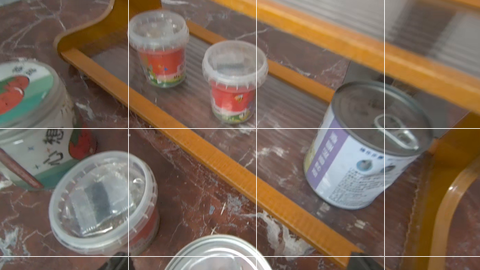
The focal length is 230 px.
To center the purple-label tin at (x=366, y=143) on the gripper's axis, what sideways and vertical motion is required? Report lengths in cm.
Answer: 8.8 right, then 0.8 up
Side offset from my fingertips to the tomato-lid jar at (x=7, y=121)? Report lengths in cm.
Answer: 17.6 left
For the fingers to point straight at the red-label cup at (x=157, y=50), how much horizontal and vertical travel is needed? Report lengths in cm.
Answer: 9.4 left, then 4.7 up
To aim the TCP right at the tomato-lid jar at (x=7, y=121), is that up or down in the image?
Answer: up
